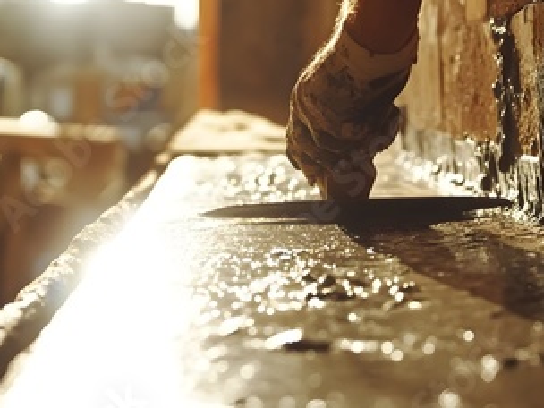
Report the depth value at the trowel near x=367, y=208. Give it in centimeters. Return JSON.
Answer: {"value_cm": 111}
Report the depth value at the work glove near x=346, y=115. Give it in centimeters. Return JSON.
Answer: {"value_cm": 105}
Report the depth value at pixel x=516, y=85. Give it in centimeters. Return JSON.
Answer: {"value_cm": 113}
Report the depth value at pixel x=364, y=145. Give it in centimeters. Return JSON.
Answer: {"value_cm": 107}
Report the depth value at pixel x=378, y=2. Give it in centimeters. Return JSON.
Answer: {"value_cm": 102}
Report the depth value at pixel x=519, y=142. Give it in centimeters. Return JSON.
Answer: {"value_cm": 112}
